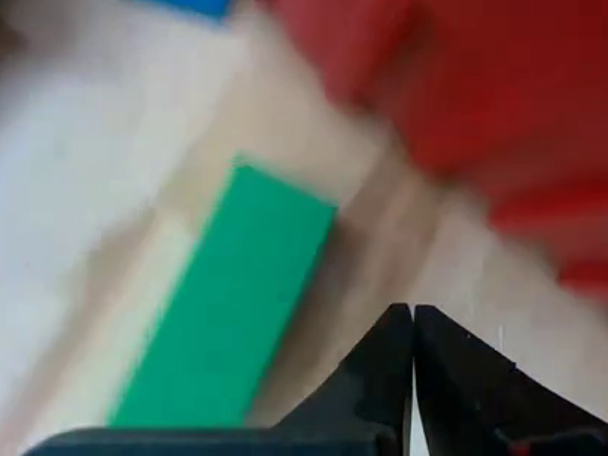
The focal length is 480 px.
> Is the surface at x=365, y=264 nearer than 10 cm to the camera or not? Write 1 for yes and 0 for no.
0
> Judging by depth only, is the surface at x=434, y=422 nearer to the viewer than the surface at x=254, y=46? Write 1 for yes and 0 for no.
1
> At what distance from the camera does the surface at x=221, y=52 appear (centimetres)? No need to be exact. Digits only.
14
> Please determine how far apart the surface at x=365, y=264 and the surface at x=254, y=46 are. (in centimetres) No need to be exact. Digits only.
7
